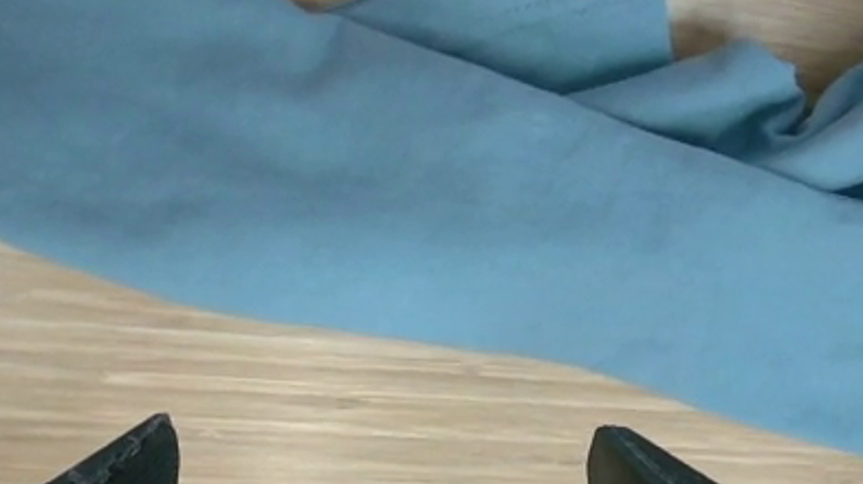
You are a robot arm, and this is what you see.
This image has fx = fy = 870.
The cloth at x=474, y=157 is located eleven centimetres from the end effector's fingertips.
